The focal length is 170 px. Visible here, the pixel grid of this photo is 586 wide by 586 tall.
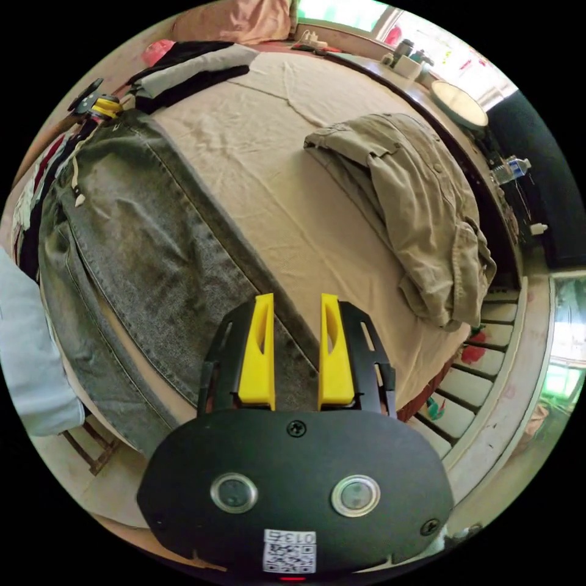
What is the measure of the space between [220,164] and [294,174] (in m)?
0.125

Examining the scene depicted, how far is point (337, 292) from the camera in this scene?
0.241m

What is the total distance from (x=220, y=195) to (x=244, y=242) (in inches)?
3.51

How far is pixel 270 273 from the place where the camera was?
22.8 cm

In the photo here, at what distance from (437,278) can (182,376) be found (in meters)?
0.418

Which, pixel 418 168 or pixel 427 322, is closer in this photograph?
pixel 418 168

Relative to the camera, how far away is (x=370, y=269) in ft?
0.814

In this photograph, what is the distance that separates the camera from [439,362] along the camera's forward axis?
0.274 meters

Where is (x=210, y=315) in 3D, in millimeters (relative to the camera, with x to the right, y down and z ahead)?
(-114, 24, 216)

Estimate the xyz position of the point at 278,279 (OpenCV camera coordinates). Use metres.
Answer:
(-0.020, -0.025, 0.230)

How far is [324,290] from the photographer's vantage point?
9.40 inches

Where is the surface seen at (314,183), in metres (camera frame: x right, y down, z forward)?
(0.033, -0.183, 0.236)

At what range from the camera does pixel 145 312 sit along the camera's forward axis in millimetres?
201

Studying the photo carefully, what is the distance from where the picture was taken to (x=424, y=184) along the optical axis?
181 millimetres

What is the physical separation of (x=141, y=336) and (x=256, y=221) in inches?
9.88

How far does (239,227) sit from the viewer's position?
222 mm

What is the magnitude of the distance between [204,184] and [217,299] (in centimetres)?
18.4

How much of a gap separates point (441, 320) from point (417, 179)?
0.220 meters

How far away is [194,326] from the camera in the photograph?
21.4cm
